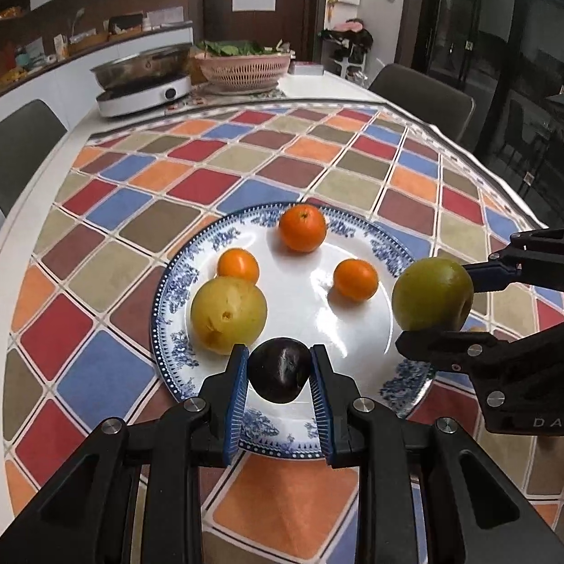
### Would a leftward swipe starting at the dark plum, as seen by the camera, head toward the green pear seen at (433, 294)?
no

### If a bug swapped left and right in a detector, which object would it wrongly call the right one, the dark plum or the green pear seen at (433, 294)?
the dark plum

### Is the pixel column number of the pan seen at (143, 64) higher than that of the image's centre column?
no

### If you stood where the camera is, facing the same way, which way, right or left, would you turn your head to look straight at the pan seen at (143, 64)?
left

